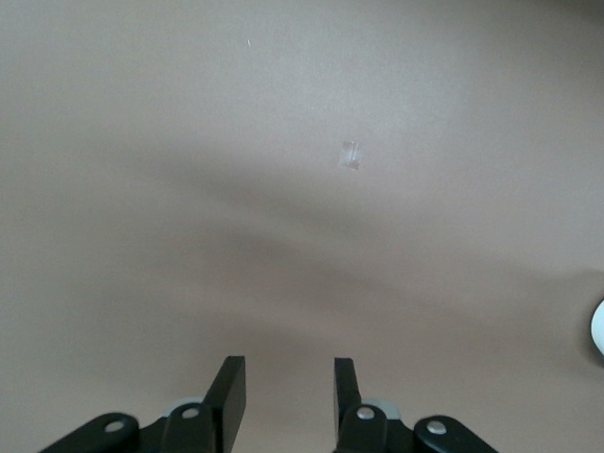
Q1. Depth comparison between pixel (550, 434) and pixel (520, 20): which is farther?
A1. Pixel (550, 434).

Q2. What's the distance to pixel (499, 262) from the camera position in meters?
A2. 0.481 m.

Q3. Can you tell me which is farther away, pixel (226, 294) or pixel (317, 17)?
A3. Pixel (226, 294).

Q4. Depth reading at pixel (548, 270) in meters?
A4. 0.482 m.

Q5. I want to know how far pixel (110, 196) is from the camera. Answer in meters.
A5. 0.471 m.

